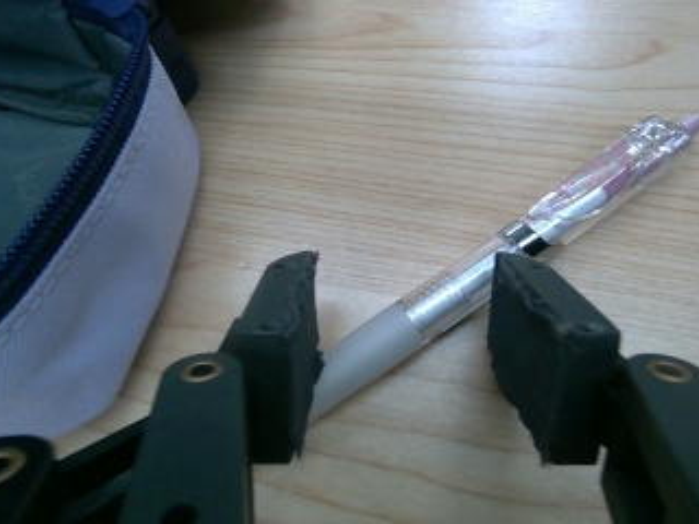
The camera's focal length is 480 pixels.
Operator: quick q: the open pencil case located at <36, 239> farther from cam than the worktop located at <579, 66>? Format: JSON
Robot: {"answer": false}
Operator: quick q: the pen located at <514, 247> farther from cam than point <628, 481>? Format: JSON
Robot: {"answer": true}
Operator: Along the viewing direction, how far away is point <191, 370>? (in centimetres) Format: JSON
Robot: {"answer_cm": 6.7}
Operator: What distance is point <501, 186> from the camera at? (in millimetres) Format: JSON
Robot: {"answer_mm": 127}
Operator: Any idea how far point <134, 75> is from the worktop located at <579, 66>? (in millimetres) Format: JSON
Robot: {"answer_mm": 124}
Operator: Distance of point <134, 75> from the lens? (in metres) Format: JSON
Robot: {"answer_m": 0.098}
